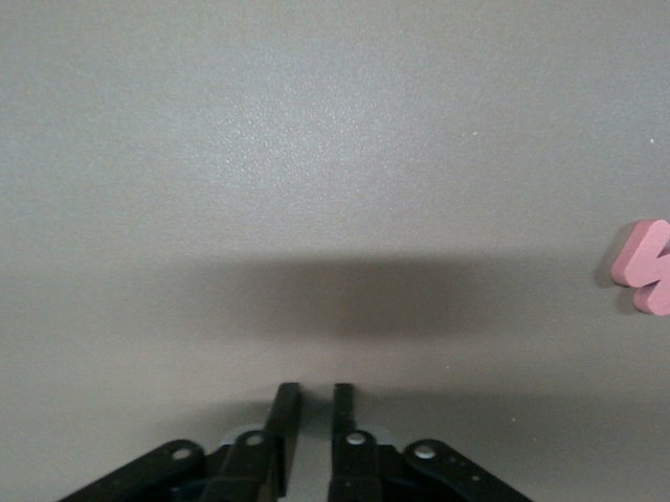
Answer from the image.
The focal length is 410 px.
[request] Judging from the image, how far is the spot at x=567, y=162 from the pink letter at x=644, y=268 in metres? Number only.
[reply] 0.045
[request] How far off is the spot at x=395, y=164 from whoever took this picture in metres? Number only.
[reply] 0.147
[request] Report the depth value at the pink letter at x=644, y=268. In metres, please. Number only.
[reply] 0.141
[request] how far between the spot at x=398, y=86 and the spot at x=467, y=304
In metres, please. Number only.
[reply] 0.084
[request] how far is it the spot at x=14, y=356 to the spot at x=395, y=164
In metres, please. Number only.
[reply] 0.164
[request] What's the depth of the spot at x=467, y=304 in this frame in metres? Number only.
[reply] 0.152
